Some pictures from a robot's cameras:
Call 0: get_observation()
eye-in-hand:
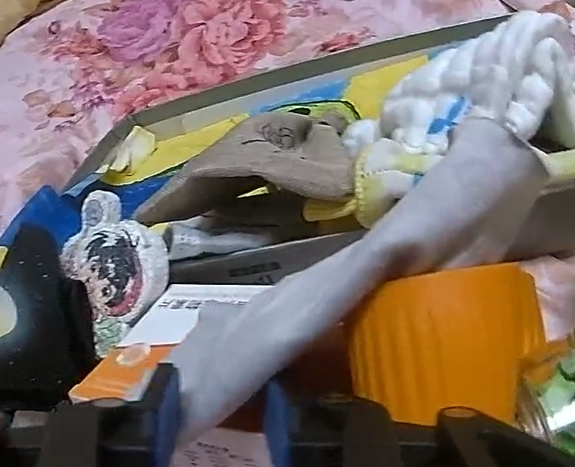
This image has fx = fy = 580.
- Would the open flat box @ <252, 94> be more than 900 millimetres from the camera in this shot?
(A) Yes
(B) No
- (B)
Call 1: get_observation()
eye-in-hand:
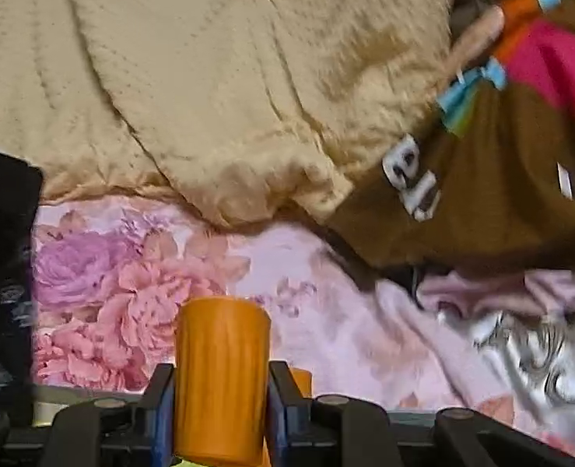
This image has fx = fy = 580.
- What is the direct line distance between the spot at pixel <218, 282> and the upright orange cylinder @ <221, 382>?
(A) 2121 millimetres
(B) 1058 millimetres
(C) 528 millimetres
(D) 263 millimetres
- (C)
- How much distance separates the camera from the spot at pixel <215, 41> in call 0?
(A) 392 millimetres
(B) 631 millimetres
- (B)
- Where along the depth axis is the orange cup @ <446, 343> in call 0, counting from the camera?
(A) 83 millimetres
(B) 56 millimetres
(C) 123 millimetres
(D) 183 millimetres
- (C)
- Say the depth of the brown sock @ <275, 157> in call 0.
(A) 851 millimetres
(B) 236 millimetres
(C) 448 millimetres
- (B)
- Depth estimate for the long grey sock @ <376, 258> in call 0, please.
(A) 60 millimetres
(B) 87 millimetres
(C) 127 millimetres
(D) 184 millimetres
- (C)
